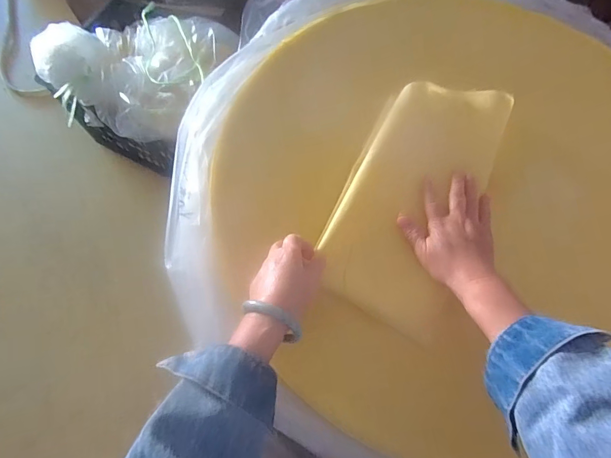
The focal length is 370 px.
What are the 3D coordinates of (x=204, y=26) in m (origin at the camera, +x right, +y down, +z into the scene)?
(-0.238, -0.480, 0.875)

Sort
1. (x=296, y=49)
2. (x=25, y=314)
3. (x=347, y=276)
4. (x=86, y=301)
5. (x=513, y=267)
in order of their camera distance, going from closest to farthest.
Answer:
1. (x=347, y=276)
2. (x=296, y=49)
3. (x=513, y=267)
4. (x=25, y=314)
5. (x=86, y=301)

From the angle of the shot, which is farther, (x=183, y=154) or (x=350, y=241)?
(x=183, y=154)

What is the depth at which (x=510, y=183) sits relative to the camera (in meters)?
0.736

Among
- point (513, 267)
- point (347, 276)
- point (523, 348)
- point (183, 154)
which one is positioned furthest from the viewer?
point (513, 267)

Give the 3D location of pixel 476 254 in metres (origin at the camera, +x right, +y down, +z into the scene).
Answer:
(0.190, 0.028, 0.411)

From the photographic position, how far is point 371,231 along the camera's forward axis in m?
0.454

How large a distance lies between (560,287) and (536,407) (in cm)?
47.7

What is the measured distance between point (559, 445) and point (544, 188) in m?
0.533

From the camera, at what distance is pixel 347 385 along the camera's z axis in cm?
44.2

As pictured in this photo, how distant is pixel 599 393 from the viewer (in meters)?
0.284

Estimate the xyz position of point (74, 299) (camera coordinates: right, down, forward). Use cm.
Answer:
(-71.2, 21.7, 114.1)

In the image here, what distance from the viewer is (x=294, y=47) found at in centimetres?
58.0

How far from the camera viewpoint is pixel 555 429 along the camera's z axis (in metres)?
0.285

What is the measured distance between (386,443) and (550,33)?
2.179ft

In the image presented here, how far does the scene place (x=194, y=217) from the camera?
1.571ft

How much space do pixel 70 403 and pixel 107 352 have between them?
6.66 inches

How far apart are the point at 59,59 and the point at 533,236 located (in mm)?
1090

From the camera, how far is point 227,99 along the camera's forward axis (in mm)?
549

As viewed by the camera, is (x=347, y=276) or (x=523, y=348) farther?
(x=347, y=276)

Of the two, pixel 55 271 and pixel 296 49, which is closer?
pixel 296 49

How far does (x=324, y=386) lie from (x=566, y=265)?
0.525 m

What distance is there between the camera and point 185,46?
855mm
